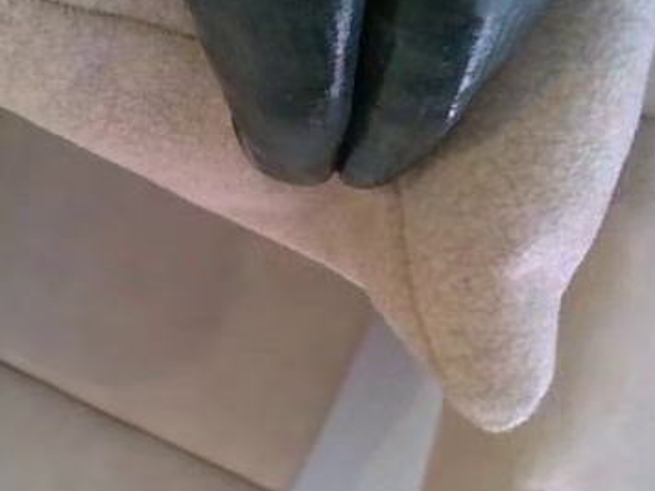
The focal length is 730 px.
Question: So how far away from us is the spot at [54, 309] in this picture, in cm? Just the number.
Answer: 78.6

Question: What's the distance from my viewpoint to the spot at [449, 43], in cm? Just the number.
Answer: 6.4

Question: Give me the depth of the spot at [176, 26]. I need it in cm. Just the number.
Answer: 8.8

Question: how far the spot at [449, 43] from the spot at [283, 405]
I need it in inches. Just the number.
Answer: 33.8

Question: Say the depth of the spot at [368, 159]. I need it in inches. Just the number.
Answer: 3.4

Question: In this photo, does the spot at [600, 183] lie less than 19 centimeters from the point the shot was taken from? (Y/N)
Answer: Y.

